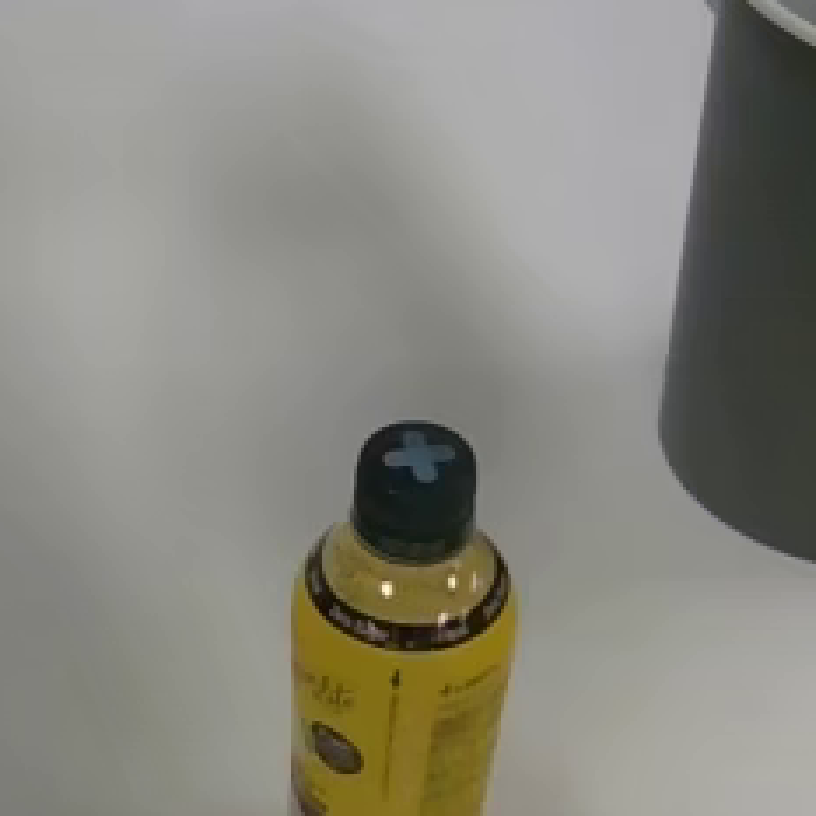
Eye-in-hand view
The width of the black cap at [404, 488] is 1.2 inches.
